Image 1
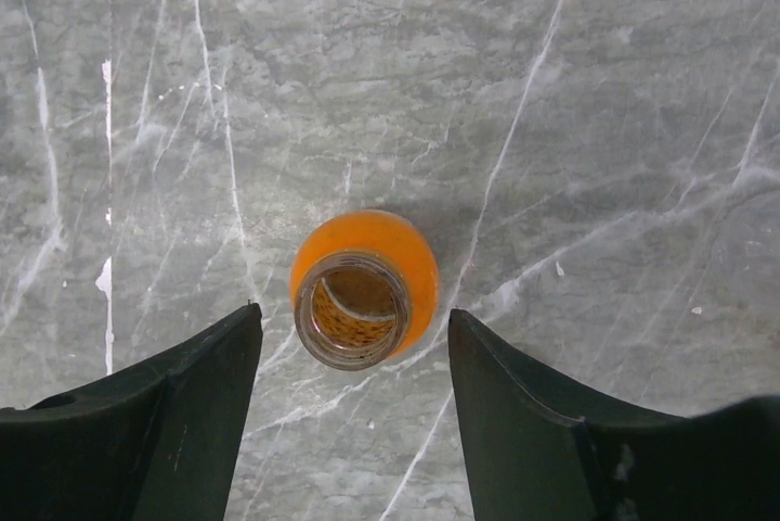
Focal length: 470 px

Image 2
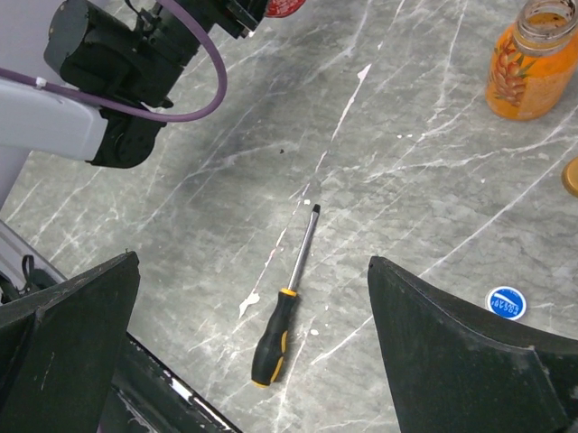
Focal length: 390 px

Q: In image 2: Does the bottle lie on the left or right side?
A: Right
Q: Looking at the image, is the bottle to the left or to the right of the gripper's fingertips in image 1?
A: Right
